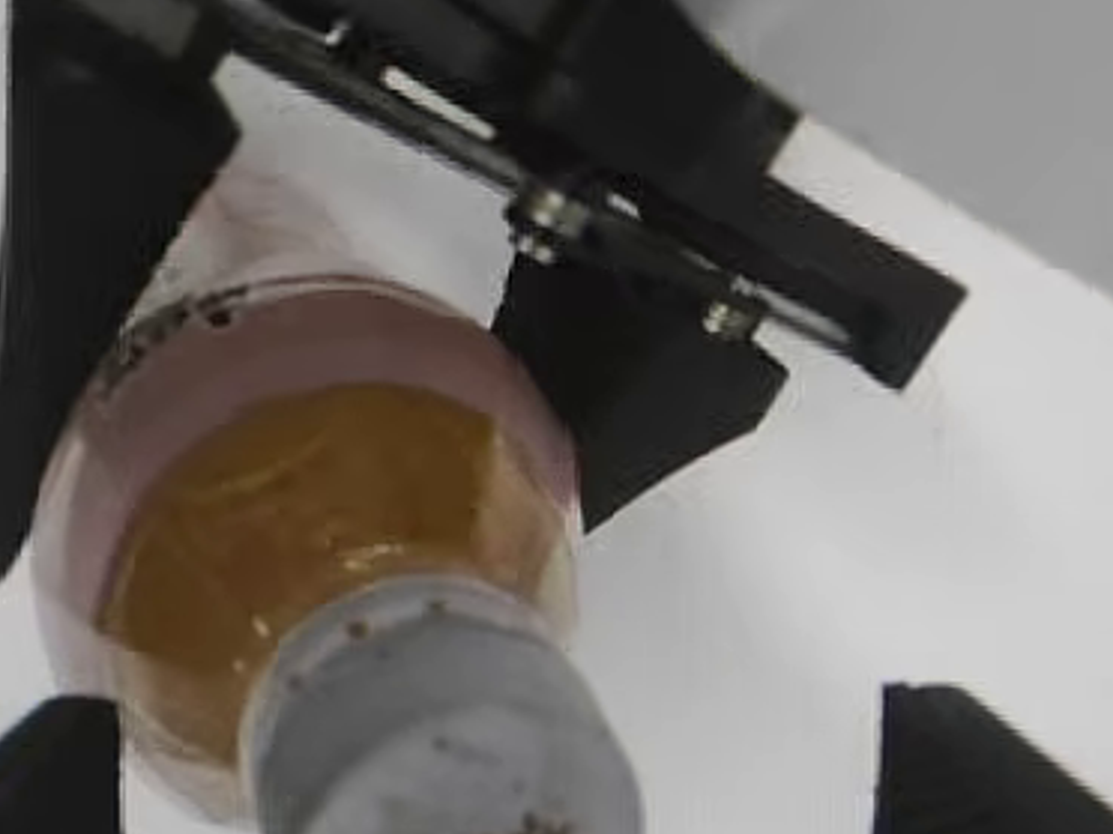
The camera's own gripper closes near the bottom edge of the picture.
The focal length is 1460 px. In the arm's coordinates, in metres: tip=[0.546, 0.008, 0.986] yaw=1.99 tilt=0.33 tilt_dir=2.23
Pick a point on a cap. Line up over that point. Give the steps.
Cap: at (441, 781)
Where the gripper would land: (510, 810)
Gap right in the picture ≈ -0.009 m
Gap up in the picture ≈ 0.011 m
Picture right, in the arm's axes = (cos(yaw), sin(yaw)) = (cos(1.99), sin(1.99)) = (-0.407, 0.913)
Picture up, in the arm's axes = (-sin(yaw), cos(yaw)) = (-0.913, -0.407)
Move = gap right × picture right + gap up × picture up = -0.009 × (-0.407, 0.913) + 0.011 × (-0.913, -0.407) = (-0.006, -0.013) m
New position = tip + move = (0.546, 0.008) + (-0.006, -0.013) = (0.540, -0.005) m
Distance to move = √((-0.006)² + (-0.013)²) = 0.014 m
Lined up before the move (within 0.02 m)? 0.014 < 0.02, so yes
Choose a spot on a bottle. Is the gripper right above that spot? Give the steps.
Bottle: at (309, 524)
Where the gripper would land: (510, 810)
Gap right in the picture ≈ -0.012 m
Gap up in the picture ≈ 0.018 m
Picture right, in the arm's axes = (cos(yaw), sin(yaw)) = (cos(1.99), sin(1.99)) = (-0.407, 0.913)
Picture up, in the arm's axes = (-sin(yaw), cos(yaw)) = (-0.913, -0.407)
Move = gap right × picture right + gap up × picture up = -0.012 × (-0.407, 0.913) + 0.018 × (-0.913, -0.407) = (-0.012, -0.018) m
New position = tip + move = (0.546, 0.008) + (-0.012, -0.018) = (0.534, -0.010) m
Distance to move = √((-0.012)² + (-0.018)²) = 0.022 m
Lined up (within 0.02 m)? 0.022 ≥ 0.02, so no
